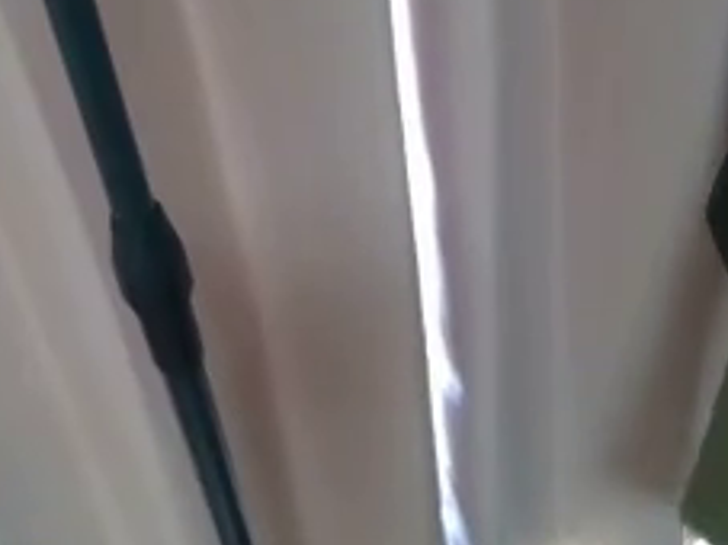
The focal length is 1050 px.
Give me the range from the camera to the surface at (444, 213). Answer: 716 mm
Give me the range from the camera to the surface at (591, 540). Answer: 1138 mm
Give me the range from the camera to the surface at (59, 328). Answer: 770 mm
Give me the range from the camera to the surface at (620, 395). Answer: 939 mm
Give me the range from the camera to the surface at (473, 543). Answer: 1020 mm
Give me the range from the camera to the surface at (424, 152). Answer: 676 mm
